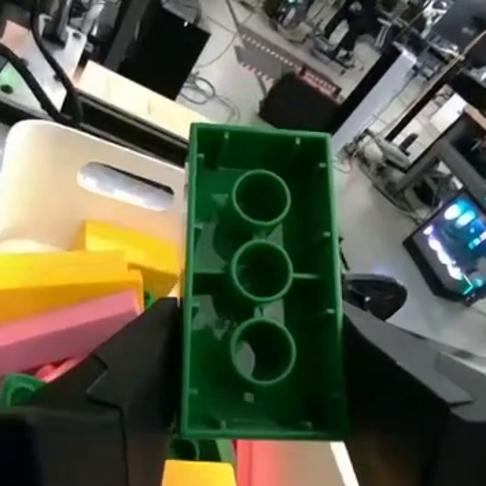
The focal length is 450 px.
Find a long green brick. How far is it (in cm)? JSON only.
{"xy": [261, 261], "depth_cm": 10.1}
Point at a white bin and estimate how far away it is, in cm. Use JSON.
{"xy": [21, 179], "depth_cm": 23.0}
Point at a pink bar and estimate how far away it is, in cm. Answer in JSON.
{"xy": [41, 345], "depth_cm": 18.9}
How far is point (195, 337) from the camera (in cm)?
9.6
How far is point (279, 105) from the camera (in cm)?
319.9
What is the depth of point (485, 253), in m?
2.71
